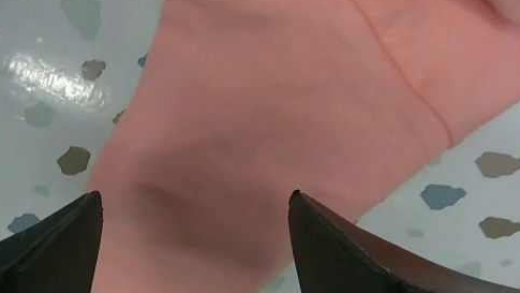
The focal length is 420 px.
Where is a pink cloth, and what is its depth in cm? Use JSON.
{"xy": [338, 37], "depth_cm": 15.5}
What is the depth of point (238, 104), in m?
0.171
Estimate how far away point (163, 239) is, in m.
0.195
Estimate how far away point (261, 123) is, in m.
0.172
